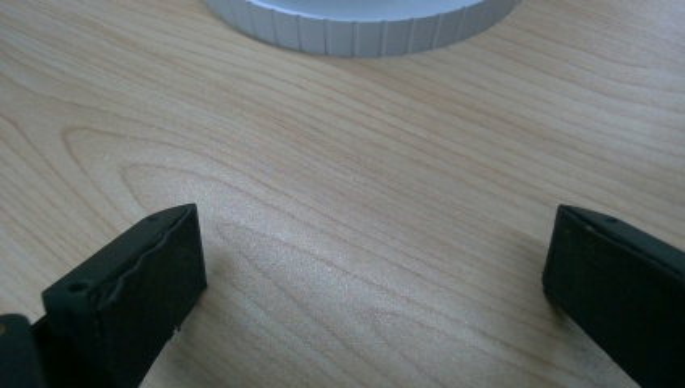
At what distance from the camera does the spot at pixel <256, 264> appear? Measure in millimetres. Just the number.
96

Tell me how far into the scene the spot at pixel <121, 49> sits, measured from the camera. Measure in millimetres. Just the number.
135

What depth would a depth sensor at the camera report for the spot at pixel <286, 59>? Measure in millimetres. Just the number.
131

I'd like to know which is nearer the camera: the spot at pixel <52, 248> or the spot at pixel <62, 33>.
spot at pixel <52, 248>

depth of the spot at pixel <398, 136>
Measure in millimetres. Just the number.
115

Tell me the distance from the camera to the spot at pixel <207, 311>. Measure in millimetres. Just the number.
91

